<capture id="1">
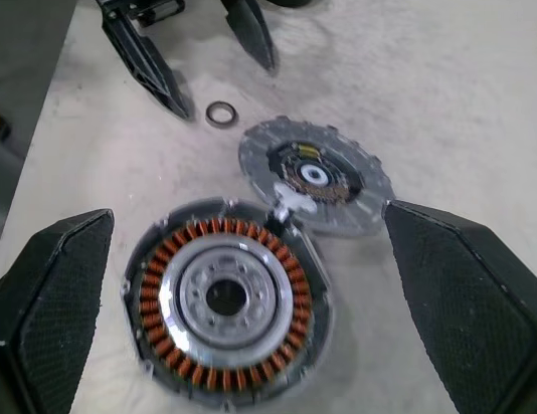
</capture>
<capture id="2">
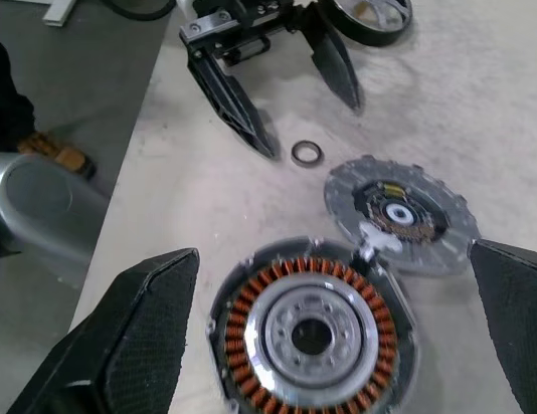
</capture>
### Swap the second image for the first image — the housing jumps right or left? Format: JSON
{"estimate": "left"}

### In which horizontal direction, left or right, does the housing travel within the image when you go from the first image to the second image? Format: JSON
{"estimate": "right"}

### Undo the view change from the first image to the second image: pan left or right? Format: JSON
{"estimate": "right"}

